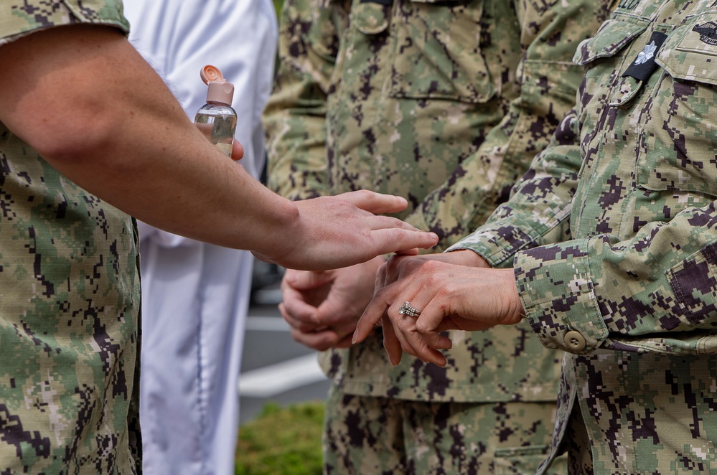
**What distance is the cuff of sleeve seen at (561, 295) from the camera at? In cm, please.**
It's 126.5 cm away.

